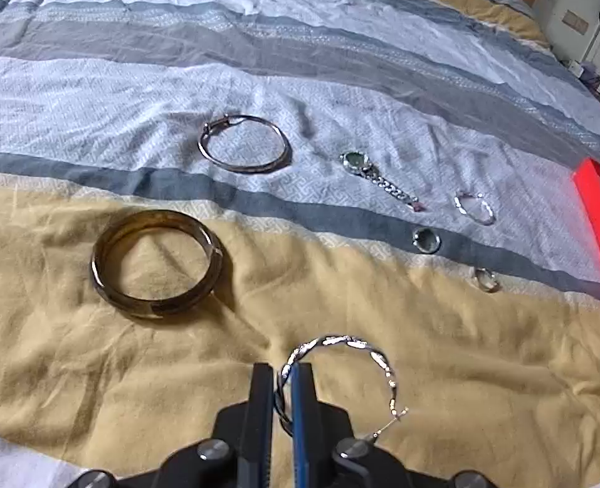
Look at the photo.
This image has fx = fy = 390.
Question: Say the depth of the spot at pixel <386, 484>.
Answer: Around 2.4 inches

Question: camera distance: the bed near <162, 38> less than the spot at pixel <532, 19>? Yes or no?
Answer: Yes

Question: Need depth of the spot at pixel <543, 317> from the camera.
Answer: Around 9.7 inches

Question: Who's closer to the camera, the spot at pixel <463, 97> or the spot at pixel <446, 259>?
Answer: The spot at pixel <446, 259>

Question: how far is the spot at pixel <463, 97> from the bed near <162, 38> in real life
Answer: Around 15.9 inches

